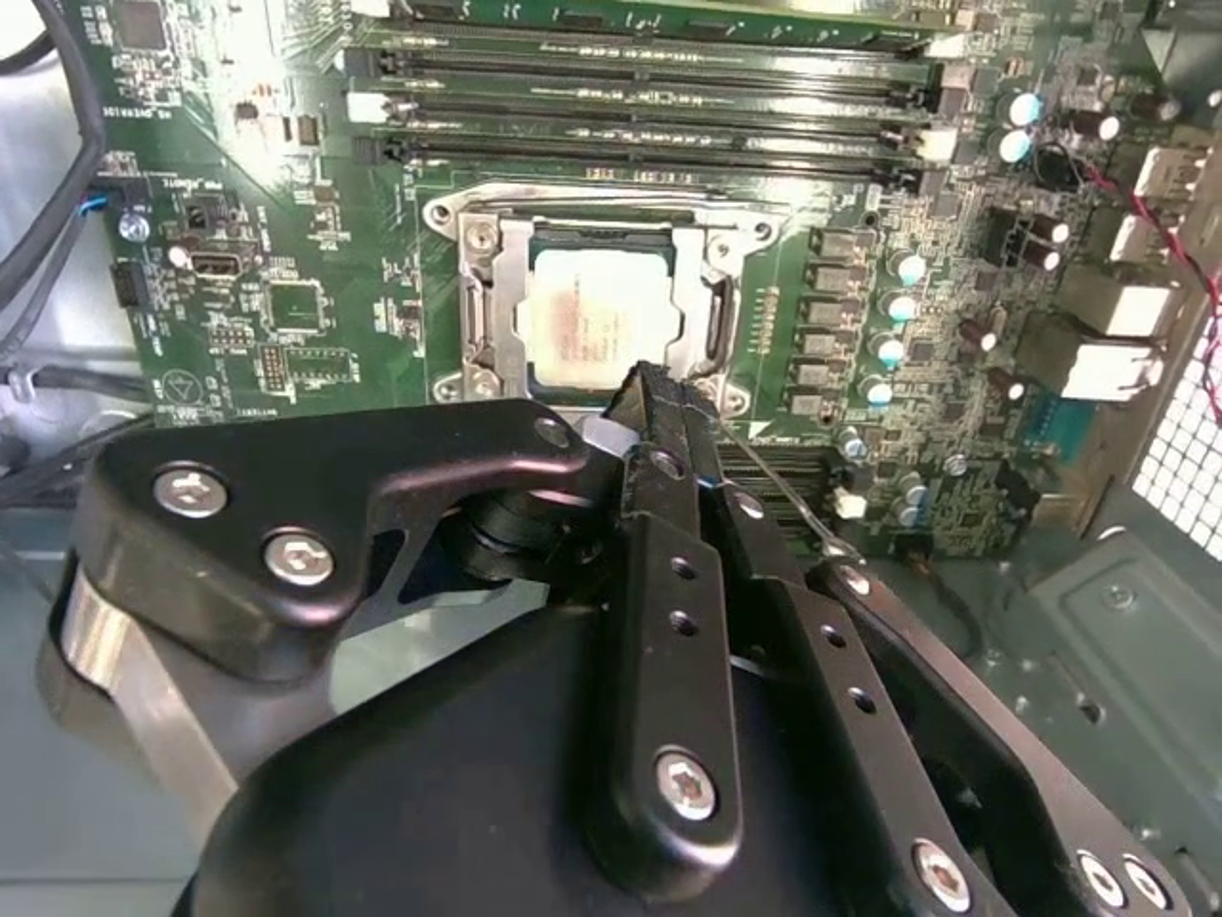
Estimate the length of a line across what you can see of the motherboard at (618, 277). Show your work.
Actual size ≈ 30.6 cm
Opposite edges: (113, 277), (1182, 277)
Size in pixels = 1182 - 113 = 1069 px
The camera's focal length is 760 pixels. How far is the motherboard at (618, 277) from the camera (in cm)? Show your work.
Depth = focal length × actual size / size in pixels = 760 × 30.6 / 1069 = 21.8 cm
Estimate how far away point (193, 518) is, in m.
0.067
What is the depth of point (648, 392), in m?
0.152
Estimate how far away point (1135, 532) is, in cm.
22.5
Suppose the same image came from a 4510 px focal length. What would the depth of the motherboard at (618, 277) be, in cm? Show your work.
Depth = focal length × actual size / size in pixels = 4510 × 30.6 / 1069 = 129.1 cm
